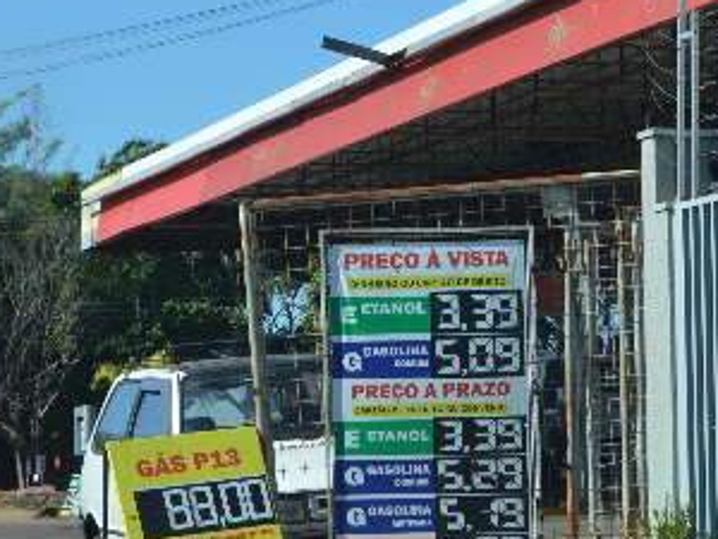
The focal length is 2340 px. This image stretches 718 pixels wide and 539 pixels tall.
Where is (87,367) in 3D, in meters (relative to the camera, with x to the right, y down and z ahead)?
(-6.61, 2.39, 57.14)

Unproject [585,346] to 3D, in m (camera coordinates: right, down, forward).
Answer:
(1.51, 0.51, 15.62)

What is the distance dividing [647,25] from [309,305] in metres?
6.95

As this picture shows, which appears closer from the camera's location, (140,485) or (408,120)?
(140,485)

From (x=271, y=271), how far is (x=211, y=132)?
1674 centimetres

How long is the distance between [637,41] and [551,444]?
7087mm

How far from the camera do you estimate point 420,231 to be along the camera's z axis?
48.4ft

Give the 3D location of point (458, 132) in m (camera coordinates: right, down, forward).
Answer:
(1.29, -1.77, 30.38)

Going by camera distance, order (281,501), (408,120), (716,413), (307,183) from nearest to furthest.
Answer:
(716,413)
(281,501)
(408,120)
(307,183)

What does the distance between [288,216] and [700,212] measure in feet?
27.5

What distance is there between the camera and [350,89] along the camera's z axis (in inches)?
1173

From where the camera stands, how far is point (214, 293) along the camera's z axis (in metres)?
56.2

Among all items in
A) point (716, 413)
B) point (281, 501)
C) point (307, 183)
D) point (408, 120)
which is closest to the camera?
point (716, 413)

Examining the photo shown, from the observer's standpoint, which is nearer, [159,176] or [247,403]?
[247,403]

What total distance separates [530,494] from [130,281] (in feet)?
139

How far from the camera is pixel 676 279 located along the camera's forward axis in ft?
45.1

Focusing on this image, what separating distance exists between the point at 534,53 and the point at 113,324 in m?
32.8

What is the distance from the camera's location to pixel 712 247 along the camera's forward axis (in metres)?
13.3

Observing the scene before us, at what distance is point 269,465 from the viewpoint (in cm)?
1435

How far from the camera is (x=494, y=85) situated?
25.8 metres

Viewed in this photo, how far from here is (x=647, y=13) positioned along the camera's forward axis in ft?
72.8

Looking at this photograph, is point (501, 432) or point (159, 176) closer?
point (501, 432)

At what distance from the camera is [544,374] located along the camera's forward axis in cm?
1658
